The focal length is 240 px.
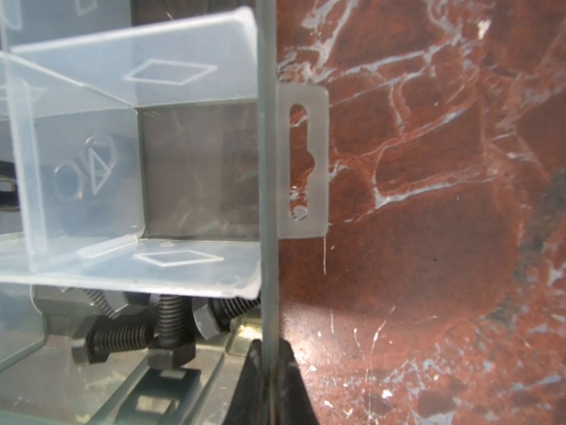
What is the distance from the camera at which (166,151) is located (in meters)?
0.120

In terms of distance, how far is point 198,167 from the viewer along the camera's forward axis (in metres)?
0.120

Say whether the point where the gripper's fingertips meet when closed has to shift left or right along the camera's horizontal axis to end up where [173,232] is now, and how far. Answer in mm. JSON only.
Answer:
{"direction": "left", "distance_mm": 50}

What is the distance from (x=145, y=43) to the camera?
0.227ft

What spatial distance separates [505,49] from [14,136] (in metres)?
0.183

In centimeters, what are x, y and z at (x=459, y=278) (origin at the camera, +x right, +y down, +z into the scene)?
(7.9, 2.8, 11.4)

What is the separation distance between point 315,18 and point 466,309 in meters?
0.141

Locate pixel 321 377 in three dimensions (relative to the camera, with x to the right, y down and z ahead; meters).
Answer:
(0.020, 0.080, 0.125)

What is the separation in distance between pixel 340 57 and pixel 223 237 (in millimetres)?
96

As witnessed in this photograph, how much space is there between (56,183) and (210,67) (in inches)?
2.69

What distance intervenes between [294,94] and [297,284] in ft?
0.283

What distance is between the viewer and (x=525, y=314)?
11.3 centimetres

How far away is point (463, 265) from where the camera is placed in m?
0.113

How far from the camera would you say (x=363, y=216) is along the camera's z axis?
11.6cm

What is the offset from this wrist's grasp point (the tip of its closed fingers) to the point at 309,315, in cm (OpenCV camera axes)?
(2.1, -0.2, 2.9)

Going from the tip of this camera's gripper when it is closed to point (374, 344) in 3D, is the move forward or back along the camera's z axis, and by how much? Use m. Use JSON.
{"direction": "forward", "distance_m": 0.027}

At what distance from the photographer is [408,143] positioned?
11.1 cm

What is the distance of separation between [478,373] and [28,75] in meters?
0.213

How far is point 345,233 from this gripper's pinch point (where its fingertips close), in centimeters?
6.0

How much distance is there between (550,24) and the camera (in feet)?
0.333

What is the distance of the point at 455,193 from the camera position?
0.364 ft

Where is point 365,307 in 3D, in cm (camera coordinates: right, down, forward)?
(4.0, 4.3, 12.0)
